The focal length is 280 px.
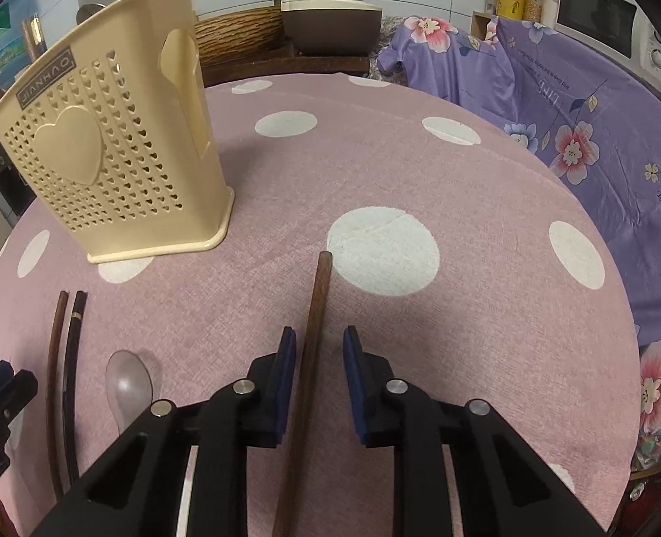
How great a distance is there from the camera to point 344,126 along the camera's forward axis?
0.853 ft

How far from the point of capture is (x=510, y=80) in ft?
1.656

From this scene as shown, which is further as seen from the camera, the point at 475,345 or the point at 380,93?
the point at 380,93

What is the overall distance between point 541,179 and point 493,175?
71mm

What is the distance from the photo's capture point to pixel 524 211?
0.187 m

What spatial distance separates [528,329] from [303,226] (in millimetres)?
157

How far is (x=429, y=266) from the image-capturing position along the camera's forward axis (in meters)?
0.156

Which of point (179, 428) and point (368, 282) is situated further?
point (368, 282)

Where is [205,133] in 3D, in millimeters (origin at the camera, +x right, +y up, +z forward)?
(-75, 82, 140)

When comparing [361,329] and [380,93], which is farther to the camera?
[380,93]

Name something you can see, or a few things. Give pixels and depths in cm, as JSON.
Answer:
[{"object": "table", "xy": [453, 190], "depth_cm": 19.8}, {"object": "brown chopstick", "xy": [314, 315], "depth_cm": 13.8}]

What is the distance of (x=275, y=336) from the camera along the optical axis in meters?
0.133

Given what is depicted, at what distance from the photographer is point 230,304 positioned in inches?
5.65

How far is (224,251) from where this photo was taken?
0.541ft

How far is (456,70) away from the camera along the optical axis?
1.521ft

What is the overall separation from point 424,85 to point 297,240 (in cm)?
57.1

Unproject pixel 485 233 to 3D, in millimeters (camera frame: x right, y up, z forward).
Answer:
(110, 24, 172)

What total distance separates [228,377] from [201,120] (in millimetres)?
142
